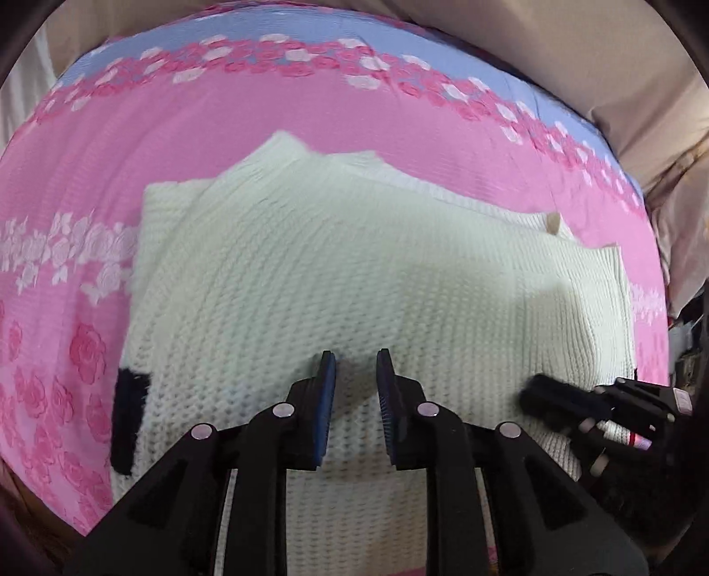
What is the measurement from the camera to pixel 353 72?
226mm

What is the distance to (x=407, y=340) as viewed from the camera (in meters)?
0.12

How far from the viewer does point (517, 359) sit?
0.420ft

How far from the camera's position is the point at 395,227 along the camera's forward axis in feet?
0.49

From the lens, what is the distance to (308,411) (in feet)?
0.25

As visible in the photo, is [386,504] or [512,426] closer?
[512,426]

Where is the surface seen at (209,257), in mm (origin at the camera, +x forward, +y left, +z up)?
(116, 69, 16)

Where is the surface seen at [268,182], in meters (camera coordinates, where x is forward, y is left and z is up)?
(0.144, 0.050, 0.063)

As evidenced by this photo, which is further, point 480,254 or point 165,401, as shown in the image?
point 480,254

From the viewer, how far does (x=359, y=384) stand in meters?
0.11

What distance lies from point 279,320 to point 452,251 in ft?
0.33

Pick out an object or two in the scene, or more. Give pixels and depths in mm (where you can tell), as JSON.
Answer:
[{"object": "white sweater", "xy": [355, 275], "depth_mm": 130}, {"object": "pink sheet", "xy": [89, 177]}]

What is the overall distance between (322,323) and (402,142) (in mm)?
175

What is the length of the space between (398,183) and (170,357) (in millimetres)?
169

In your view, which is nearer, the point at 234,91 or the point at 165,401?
the point at 165,401

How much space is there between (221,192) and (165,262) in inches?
1.98

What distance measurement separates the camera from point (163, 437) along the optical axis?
81 mm

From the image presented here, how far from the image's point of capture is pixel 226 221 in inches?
4.94
